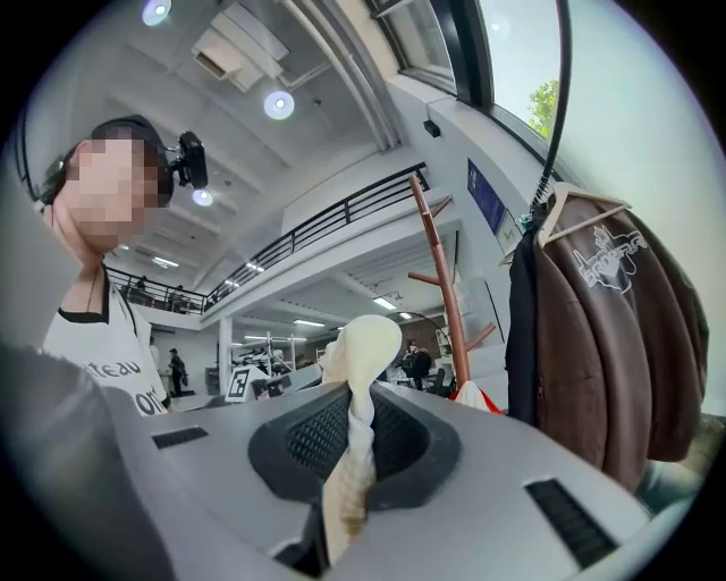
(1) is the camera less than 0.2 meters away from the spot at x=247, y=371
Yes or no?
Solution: No.
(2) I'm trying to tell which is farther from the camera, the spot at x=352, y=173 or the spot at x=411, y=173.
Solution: The spot at x=352, y=173.
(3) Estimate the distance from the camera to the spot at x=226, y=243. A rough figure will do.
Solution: Roughly 4.8 meters.
